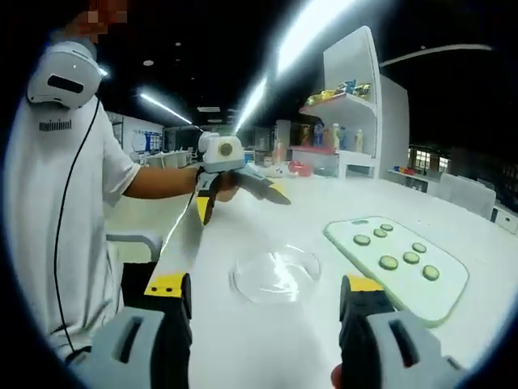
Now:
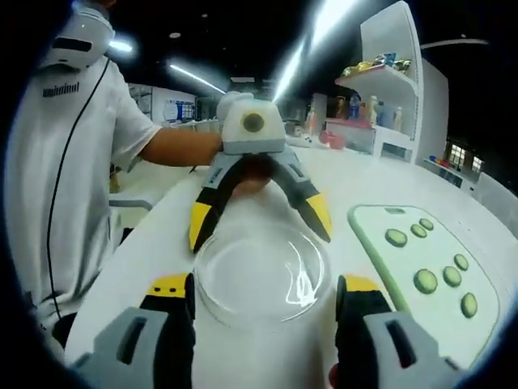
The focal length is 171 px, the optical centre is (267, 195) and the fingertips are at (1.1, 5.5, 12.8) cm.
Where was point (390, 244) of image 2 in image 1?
[357, 244]
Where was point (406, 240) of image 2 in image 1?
[370, 240]
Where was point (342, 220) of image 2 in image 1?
[319, 234]
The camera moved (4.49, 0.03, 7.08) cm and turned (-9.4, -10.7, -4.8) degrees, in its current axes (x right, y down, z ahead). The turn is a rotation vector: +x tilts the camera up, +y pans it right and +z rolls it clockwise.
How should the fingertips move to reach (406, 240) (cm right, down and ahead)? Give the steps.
In image 1: (370, 240)
Lens distortion: large, but it mostly cancels out here
With the camera's turn undone = (370, 240) rotated by (9.4, 10.7, 4.8) degrees = (411, 226)
Parallax in y = 226 − 240 = -14 px
Pixels from centre = 226 − 195 = 31 px
Depth = (focal length × move down − pixels from centre × move ahead) ÷ parallax = (171 × 0.03 − 31 × 7.08) ÷ (-14) = (5.13 − 219.48) ÷ (-14) = -214.35 ÷ (-14) = 15.3 cm
Right of the camera ≈ 17.0 cm
Down from the camera ≈ 5.5 cm
Offset = (right, down, depth) − fingertips = (17.0, 5.5, 15.3) − (1.1, 5.5, 12.8) = (15.9, 0.0, 2.5) cm
Is that point where the fingertips would close? no
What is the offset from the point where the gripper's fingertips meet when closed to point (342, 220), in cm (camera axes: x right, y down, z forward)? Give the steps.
In image 1: (319, 234)
Lens distortion: too large to triangulate
Estimated depth ≈ 21.0 cm
Right of the camera ≈ 9.9 cm
Down from the camera ≈ 3.3 cm
Offset = (right, down, depth) − fingertips = (9.9, 3.3, 21.0) − (1.1, 5.5, 12.8) = (8.8, -2.2, 8.2) cm
Is that point where the fingertips would close? no
